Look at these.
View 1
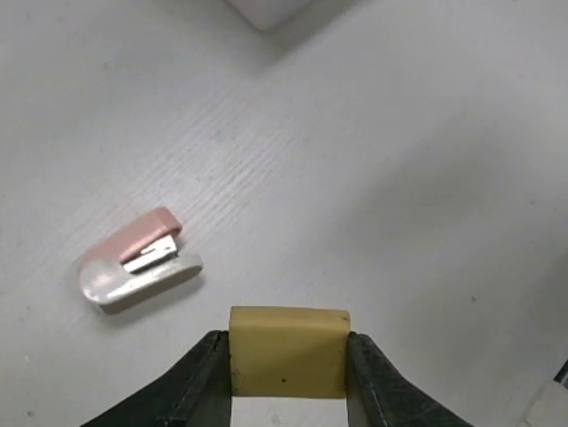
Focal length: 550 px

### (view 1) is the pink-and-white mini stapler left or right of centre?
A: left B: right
A: left

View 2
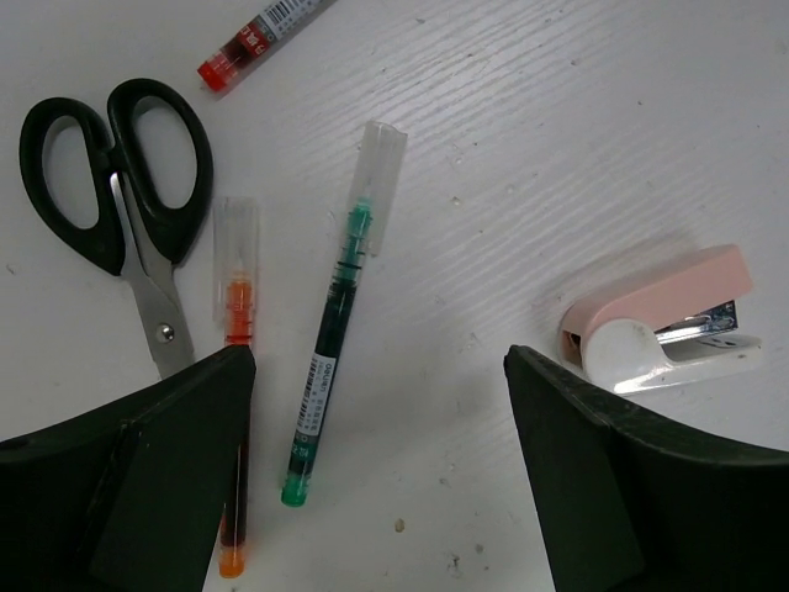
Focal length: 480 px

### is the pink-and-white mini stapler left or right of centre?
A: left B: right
B: right

